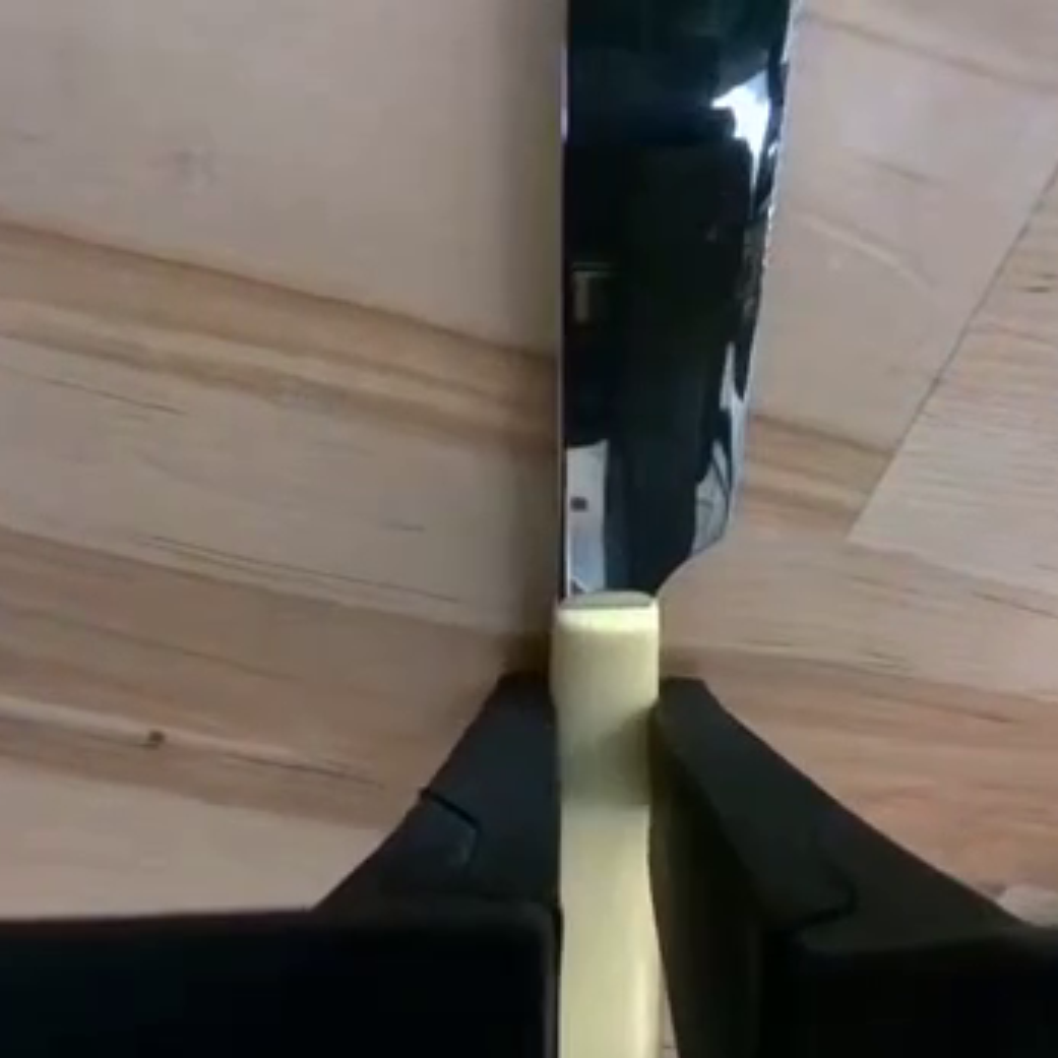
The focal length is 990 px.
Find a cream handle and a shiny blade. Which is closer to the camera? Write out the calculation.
Cream handle: at (608, 623), depth ≈ 8.8 cm
Shiny blade: at (678, 62), depth ≈ 6.6 cm
Depths: 6.6 < 8.8
Closer: shiny blade
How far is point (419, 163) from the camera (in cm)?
6.7
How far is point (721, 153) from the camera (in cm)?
6.8
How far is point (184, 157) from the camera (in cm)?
6.8
